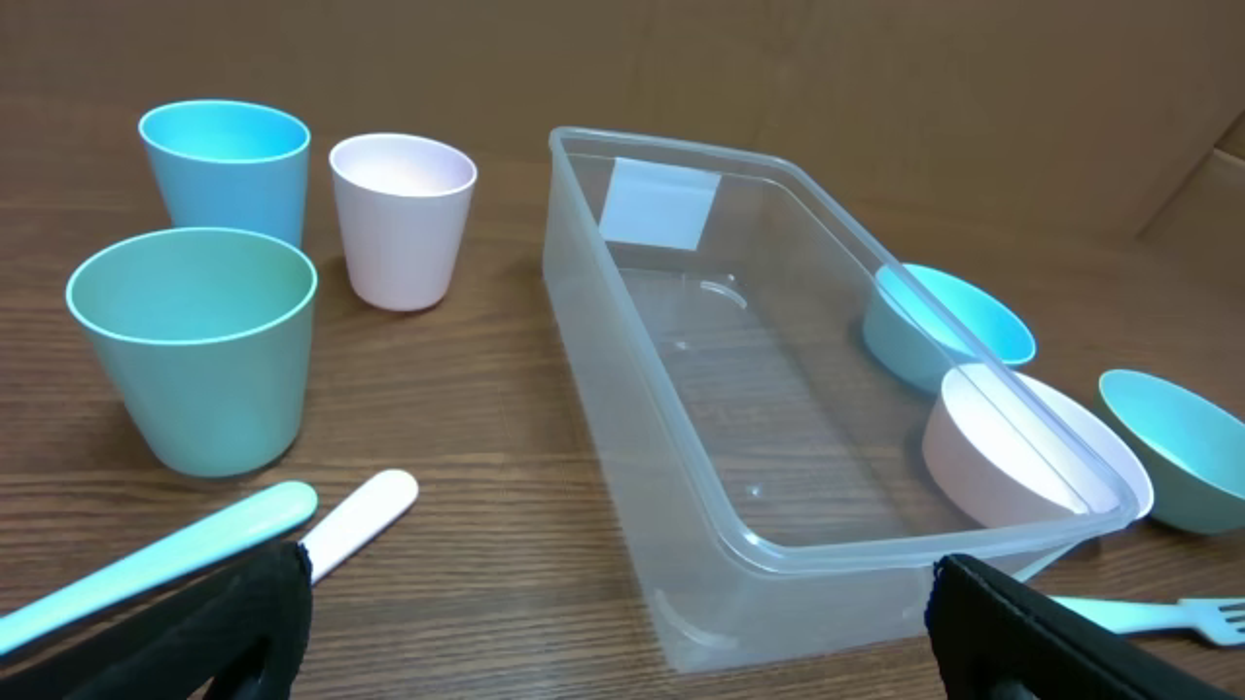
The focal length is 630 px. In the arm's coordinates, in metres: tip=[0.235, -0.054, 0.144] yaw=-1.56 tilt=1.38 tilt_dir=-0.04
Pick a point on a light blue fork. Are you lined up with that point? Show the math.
Light blue fork: pixel (1212, 615)
Where the gripper would land if it went straight down: below the image
Error right in the image ≈ 0.368 m
Error up in the image ≈ 0.129 m
Image right, in the arm's axes = (cos(yaw), sin(yaw)) = (cos(-1.56), sin(-1.56)) = (0.011, -1.000)
Image up, in the arm's axes = (-sin(yaw), cos(yaw)) = (1.000, 0.011)
Move = error right × image right + error up × image up = 0.368 × (0.011, -1.000) + 0.129 × (1.000, 0.011) = (0.133, -0.367) m
New position = tip + move = (0.235, -0.054) + (0.133, -0.367) = (0.368, -0.421) m
Distance to move = √(0.133² + (-0.367)²) = 0.390 m
Lined up (within 0.02 m)? 0.390 ≥ 0.02, so no
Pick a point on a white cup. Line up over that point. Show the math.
White cup: pixel (403, 175)
Where the gripper would land if it went straight down: below the image
Error right in the image ≈ -0.113 m
Error up in the image ≈ 0.303 m
Image right, in the arm's axes = (cos(yaw), sin(yaw)) = (cos(-1.56), sin(-1.56)) = (0.011, -1.000)
Image up, in the arm's axes = (-sin(yaw), cos(yaw)) = (1.000, 0.011)
Move = error right × image right + error up × image up = -0.113 × (0.011, -1.000) + 0.303 × (1.000, 0.011) = (0.302, 0.116) m
New position = tip + move = (0.235, -0.054) + (0.302, 0.116) = (0.537, 0.062) m
Distance to move = √(0.302² + 0.116²) = 0.324 m
Lined up before the move (within 0.02 m)? 0.324 ≥ 0.02, so no
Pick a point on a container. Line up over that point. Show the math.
Container: pixel (788, 518)
Where the gripper would land if it went straight down: below the image
Error right in the image ≈ 0.129 m
Error up in the image ≈ 0.152 m
Image right, in the arm's axes = (cos(yaw), sin(yaw)) = (cos(-1.56), sin(-1.56)) = (0.011, -1.000)
Image up, in the arm's axes = (-sin(yaw), cos(yaw)) = (1.000, 0.011)
Move = error right × image right + error up × image up = 0.129 × (0.011, -1.000) + 0.152 × (1.000, 0.011) = (0.153, -0.127) m
New position = tip + move = (0.235, -0.054) + (0.153, -0.127) = (0.388, -0.181) m
Distance to move = √(0.153² + (-0.127)²) = 0.199 m
Lined up before the move (within 0.02 m)? 0.199 ≥ 0.02, so no
